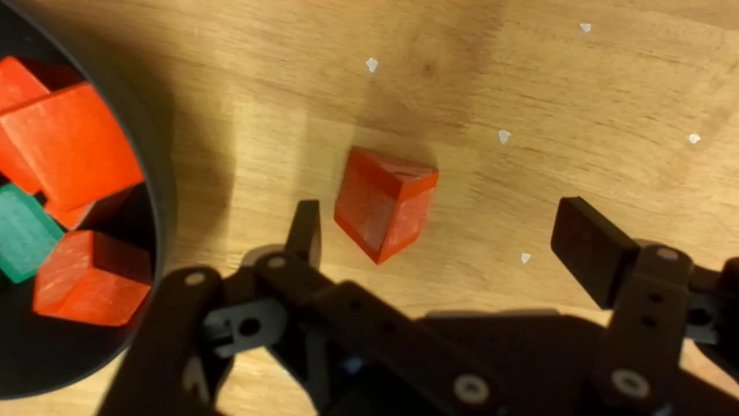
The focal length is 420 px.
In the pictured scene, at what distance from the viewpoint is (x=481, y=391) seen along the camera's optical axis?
0.224 ft

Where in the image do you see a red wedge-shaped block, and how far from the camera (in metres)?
(385,205), 0.188 metres

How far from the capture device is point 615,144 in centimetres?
21.4

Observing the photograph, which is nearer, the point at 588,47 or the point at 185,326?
the point at 185,326

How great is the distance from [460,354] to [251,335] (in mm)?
57

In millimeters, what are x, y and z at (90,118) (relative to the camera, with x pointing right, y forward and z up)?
(-106, 162, 35)

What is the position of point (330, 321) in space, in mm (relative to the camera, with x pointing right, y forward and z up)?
(-8, 87, -23)

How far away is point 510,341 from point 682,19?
197mm

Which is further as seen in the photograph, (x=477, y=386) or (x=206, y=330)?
(x=206, y=330)

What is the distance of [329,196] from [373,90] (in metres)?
0.059

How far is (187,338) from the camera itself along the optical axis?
86 millimetres

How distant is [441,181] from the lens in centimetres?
22.1

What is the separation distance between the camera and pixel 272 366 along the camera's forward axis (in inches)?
10.05

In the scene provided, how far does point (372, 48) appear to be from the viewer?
7.94 inches

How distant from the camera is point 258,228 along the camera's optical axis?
0.230 meters

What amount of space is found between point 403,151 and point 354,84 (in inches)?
1.62

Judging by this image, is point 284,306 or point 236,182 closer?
point 284,306

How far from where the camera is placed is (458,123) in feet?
0.696
